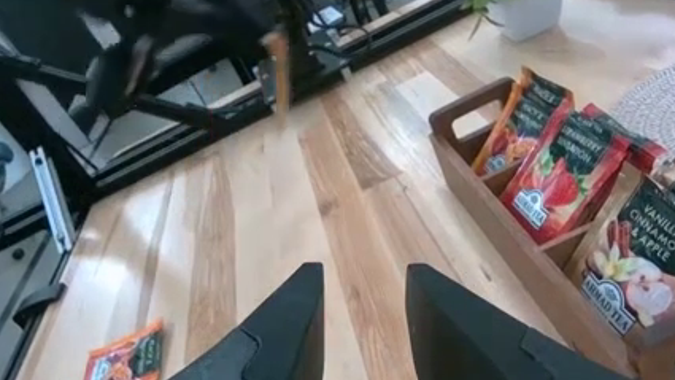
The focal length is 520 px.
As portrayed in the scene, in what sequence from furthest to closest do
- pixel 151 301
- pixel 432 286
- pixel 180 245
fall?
pixel 180 245 > pixel 151 301 > pixel 432 286

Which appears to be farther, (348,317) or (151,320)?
(151,320)

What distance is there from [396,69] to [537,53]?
18.2 cm

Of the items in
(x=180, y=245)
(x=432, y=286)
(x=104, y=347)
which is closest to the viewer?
(x=432, y=286)

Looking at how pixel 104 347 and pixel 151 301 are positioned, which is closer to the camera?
pixel 104 347

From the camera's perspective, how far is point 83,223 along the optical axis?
0.694m

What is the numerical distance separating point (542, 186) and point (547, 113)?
70mm

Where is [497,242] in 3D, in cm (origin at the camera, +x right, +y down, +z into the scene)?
(10.2, 3.3, 33.2)

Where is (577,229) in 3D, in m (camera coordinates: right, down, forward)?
(0.123, 0.020, 0.270)

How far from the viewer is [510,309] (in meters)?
0.306

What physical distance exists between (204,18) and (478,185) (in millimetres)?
203

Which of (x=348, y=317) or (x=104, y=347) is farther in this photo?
(x=104, y=347)

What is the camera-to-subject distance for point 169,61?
104.3cm

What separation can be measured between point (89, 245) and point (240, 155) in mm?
218

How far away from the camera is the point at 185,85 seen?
3.484 feet

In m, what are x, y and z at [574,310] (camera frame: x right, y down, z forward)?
(0.108, 0.055, 0.240)

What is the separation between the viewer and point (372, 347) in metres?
0.326

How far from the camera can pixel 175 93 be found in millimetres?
1051

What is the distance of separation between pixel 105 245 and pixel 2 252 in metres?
0.253

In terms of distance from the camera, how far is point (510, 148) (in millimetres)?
363

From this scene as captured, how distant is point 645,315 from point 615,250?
32mm

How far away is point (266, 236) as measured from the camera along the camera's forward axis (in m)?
0.479

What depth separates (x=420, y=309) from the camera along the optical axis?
0.309 feet
